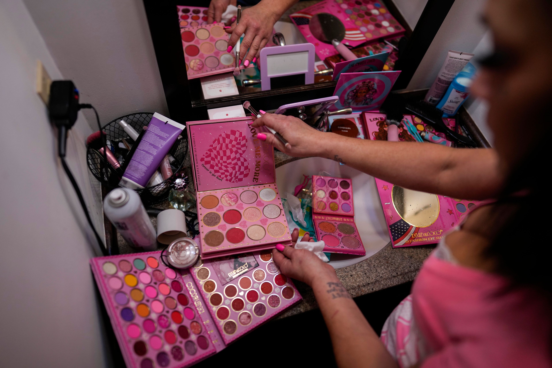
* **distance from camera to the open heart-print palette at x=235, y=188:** 72cm
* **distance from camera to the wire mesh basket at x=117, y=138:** 73cm
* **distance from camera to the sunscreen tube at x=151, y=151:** 66cm
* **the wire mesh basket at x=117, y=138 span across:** 17cm
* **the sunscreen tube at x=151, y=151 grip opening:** 5cm
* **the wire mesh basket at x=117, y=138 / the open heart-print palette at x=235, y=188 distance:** 26cm
